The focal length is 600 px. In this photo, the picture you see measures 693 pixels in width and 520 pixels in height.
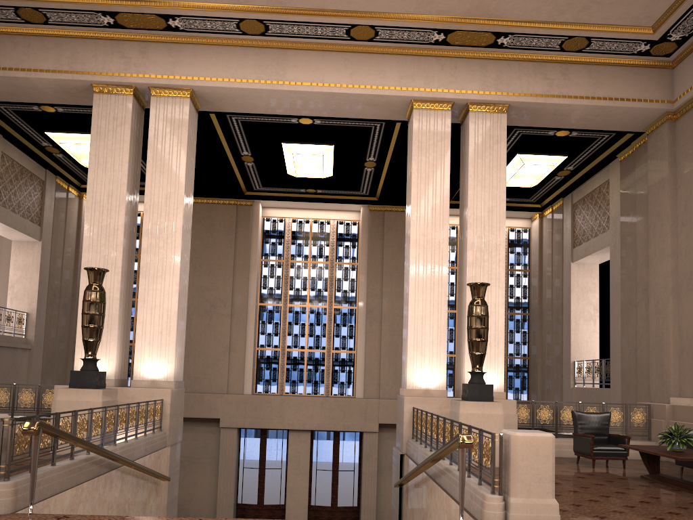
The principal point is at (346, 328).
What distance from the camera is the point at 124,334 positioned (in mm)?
10746

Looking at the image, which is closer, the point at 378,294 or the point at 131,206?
the point at 131,206

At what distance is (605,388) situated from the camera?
1361 centimetres

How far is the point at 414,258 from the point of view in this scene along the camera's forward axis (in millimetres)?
10679

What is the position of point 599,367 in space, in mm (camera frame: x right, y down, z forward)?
(5973, 931, 14052)

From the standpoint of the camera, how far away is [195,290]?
56.4 ft

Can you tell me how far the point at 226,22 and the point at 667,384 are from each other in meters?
10.0

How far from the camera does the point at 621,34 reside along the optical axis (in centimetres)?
1016

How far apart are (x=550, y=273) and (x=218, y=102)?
34.0 ft

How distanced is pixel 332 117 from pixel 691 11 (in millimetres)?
6251

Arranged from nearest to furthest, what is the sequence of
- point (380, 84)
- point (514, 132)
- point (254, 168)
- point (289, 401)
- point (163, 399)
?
1. point (163, 399)
2. point (380, 84)
3. point (514, 132)
4. point (254, 168)
5. point (289, 401)

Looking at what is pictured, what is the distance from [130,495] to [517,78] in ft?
31.2

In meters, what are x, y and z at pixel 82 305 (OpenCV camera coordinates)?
(-4.00, -0.35, 9.05)

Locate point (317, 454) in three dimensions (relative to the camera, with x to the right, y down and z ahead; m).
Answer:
(-0.83, 3.63, 17.15)

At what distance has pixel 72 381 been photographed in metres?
8.85

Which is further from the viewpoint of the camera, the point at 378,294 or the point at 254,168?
the point at 378,294

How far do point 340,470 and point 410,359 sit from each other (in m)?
7.54

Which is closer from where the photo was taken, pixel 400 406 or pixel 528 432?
pixel 528 432

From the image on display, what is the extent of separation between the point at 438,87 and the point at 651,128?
4376mm

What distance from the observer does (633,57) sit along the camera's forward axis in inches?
428

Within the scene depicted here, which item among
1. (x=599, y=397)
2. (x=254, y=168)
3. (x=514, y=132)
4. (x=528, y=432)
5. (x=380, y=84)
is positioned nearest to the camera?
(x=528, y=432)

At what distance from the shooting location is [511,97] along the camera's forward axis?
426 inches

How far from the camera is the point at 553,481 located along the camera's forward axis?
5.20 metres
